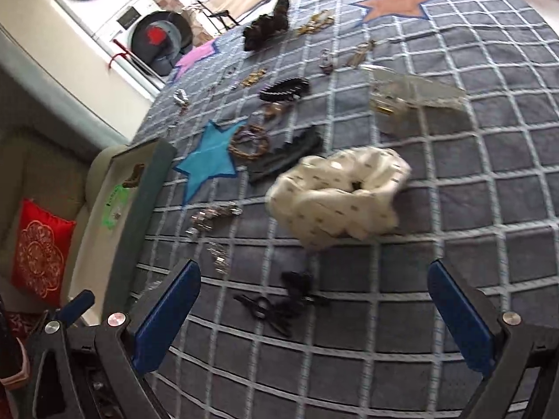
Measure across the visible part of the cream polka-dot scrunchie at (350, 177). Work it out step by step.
True span ≈ 9.2 cm
Edge pixels: (269, 211), (403, 184)
Apparent span = √((403 − 269)² + (211 − 184)²) = 137 px
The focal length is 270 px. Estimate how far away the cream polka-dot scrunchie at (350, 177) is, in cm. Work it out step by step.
Distance = focal length × true span / apparent span = 270 × 9.2 / 137 = 18.1 cm
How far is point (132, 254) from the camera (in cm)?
27.9
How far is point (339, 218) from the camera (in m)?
0.155
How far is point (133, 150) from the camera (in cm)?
38.9
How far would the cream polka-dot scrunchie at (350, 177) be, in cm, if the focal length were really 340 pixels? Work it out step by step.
Distance = focal length × true span / apparent span = 340 × 9.2 / 137 = 22.8 cm
